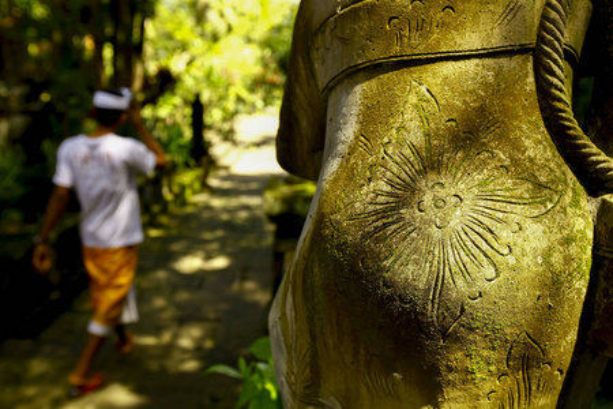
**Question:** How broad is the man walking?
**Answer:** approx. 54 cm

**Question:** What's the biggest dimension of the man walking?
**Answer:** approx. 167 cm

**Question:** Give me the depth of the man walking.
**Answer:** approx. 472 cm

